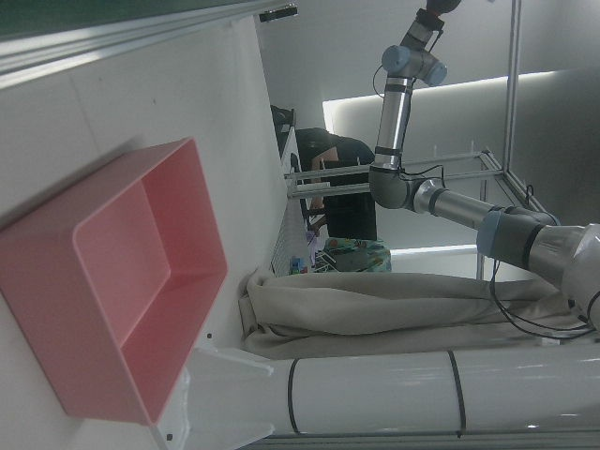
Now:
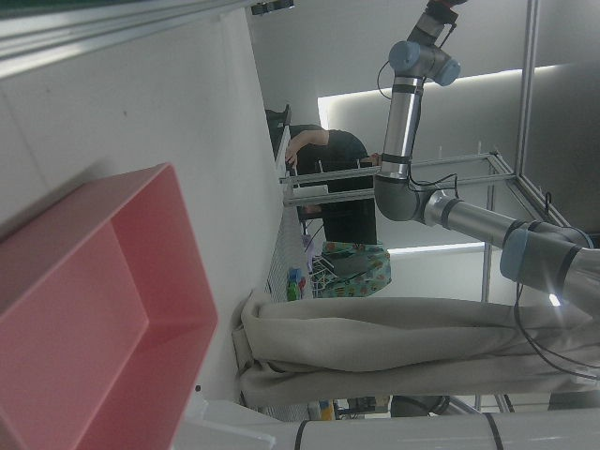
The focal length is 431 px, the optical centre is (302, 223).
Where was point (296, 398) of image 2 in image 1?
[294, 358]
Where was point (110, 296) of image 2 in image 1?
[142, 244]
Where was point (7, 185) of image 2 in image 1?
[73, 146]
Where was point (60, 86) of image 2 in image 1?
[108, 76]
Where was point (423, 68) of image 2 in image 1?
[412, 70]
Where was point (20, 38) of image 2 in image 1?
[127, 32]
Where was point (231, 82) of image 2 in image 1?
[240, 82]
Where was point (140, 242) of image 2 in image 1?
[166, 203]
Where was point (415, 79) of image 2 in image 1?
[405, 79]
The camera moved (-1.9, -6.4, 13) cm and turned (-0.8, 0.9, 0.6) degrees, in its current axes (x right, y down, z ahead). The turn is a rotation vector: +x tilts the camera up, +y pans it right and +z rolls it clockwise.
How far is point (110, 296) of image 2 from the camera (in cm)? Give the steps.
In image 1: (142, 244)
Lens distortion: small
Corrected for the turn = (142, 244) rotated by (0.8, -0.9, -0.6) degrees = (135, 240)
Disparity in y = 240 − 296 = -56 px
Pixels from centre = 240 − 223 = 17 px
Depth = (focal length × move down − pixels from centre × move ahead) / disparity = (431 × (-6.4) − 17 × 13) / (-56) = (-2758.4 − 221) / (-56) = -2979.4 / (-56) = 53.2 cm
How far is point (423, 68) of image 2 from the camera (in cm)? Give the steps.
In image 1: (412, 70)
Lens distortion: small
Corrected for the turn = (412, 70) rotated by (0.8, -0.9, -0.6) degrees = (404, 63)
Disparity in x = 404 − 423 = -19 px
Pixels from centre = 404 − 302 = 102 px
Depth = (focal length × move right − pixels from centre × move ahead) / disparity = (431 × (-1.9) − 102 × 13) / (-19) = (-818.9 − 1326) / (-19) = -2144.9 / (-19) = 112.9 cm
